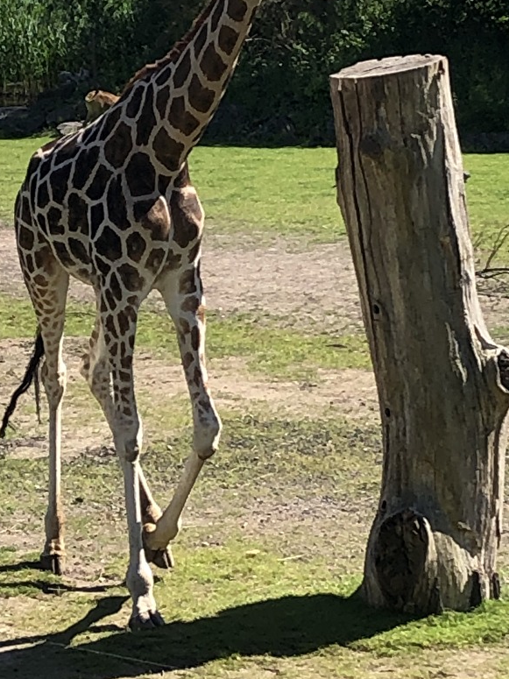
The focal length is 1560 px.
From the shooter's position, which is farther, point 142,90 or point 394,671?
point 142,90

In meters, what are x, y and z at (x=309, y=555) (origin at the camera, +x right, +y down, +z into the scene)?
(0.25, 0.97, 7.12)

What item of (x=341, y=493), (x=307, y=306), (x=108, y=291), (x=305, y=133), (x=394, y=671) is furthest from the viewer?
(x=305, y=133)

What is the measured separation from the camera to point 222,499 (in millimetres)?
7988

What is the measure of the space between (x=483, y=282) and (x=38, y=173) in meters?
6.21

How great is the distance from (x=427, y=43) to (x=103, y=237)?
22622 mm

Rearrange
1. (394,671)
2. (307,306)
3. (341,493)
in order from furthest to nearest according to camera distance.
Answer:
(307,306) → (341,493) → (394,671)

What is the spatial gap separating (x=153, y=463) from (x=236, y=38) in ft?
9.43

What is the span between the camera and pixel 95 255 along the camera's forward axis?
6.78 metres

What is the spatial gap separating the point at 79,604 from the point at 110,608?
15 centimetres

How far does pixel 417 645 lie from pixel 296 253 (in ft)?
29.6

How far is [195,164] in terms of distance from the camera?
22.6 meters

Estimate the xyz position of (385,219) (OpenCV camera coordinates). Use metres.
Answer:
(0.51, -0.46, 6.02)

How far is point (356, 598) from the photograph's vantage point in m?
6.39

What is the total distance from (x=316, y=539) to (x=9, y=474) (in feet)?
6.59

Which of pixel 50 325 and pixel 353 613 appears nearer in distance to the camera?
pixel 353 613

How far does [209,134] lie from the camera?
89.8 feet

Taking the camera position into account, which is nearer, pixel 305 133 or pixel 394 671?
pixel 394 671

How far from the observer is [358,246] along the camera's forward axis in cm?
614

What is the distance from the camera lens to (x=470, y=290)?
615 centimetres

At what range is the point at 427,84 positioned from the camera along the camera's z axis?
5901mm

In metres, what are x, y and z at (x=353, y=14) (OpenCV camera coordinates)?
(1.87, -6.11, 29.13)

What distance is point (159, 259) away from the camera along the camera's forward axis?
21.9 ft
